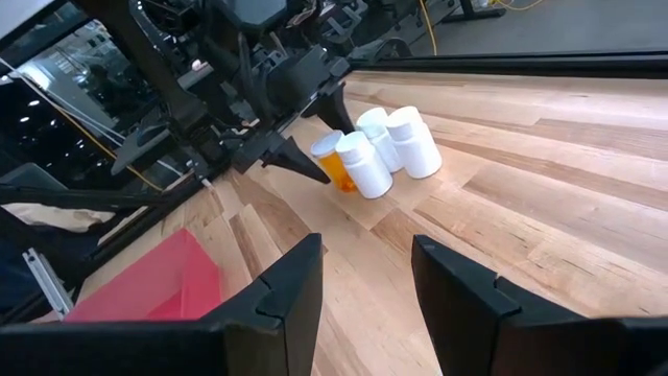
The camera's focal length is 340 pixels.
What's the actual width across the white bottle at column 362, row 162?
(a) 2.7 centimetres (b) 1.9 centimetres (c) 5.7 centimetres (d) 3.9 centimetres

d

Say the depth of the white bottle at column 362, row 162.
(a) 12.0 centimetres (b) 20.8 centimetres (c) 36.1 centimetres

c

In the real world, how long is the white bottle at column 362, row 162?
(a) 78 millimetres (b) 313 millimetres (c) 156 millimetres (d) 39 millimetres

a

